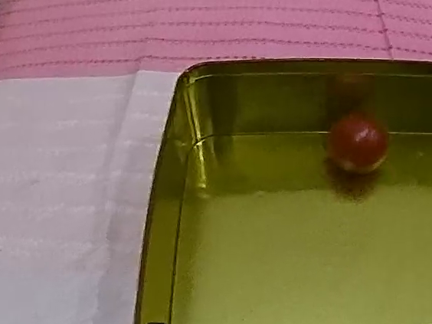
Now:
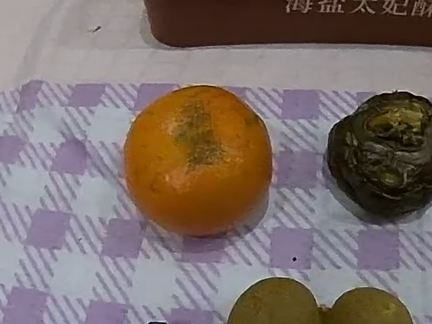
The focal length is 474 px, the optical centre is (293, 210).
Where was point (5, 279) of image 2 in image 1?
out of view
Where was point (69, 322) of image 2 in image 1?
out of view
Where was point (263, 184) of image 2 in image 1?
out of view
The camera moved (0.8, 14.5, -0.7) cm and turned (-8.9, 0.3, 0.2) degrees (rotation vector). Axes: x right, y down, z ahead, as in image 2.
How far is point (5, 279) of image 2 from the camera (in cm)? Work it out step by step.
Match in image 1: out of view, so can't triangulate
Depth by eye ≈ 12.4 cm
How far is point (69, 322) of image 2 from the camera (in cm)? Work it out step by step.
Match in image 1: out of view, so can't triangulate
Depth by eye ≈ 12.2 cm
